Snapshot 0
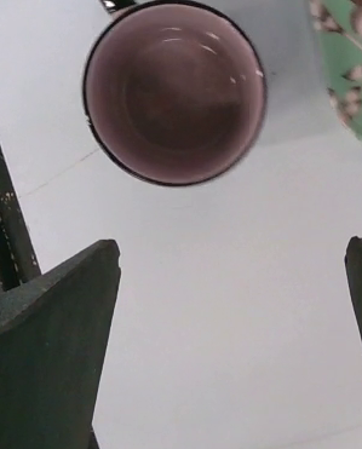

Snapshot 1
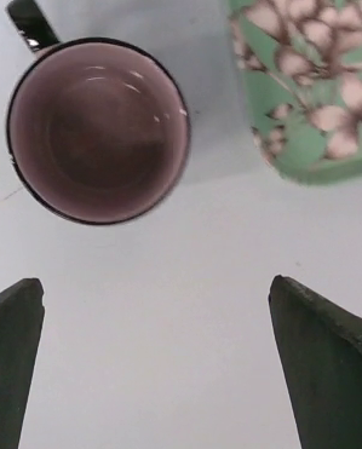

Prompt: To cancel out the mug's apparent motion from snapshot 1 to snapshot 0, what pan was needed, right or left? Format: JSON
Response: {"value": "right"}

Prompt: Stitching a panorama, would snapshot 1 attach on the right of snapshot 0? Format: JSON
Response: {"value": "yes"}

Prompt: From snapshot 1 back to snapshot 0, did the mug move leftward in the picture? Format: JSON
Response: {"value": "no"}

